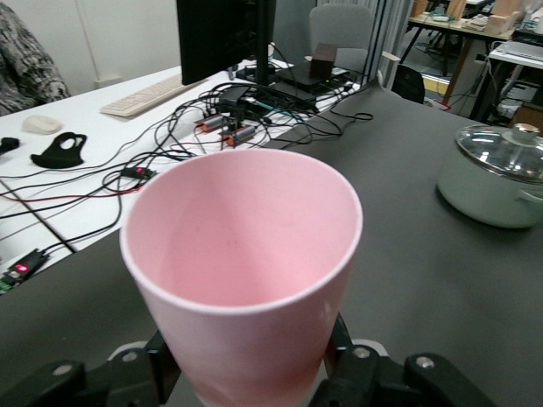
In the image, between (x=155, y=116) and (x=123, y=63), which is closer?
(x=155, y=116)

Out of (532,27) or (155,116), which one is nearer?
(155,116)

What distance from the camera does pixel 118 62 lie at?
7.338 feet

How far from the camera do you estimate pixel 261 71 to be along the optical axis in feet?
3.477

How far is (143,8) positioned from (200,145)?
70.31 inches

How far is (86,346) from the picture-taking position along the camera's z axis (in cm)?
49.8

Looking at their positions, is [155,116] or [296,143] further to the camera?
[155,116]

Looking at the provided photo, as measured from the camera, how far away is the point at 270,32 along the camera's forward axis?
3.385 ft

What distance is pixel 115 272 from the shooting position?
60.2 centimetres

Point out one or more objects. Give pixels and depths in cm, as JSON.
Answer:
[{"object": "cup", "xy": [244, 274], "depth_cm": 15.9}]

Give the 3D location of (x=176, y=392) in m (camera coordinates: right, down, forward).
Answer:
(-0.128, 0.255, 0.452)

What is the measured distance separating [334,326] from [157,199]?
8.4 cm

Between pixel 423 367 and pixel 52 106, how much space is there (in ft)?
4.287

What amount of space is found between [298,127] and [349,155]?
19.7cm

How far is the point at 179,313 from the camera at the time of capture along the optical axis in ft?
0.265

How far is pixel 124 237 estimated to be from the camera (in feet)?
0.309

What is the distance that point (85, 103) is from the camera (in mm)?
1135

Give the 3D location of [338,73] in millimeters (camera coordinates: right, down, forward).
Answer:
(254, -491, 1283)
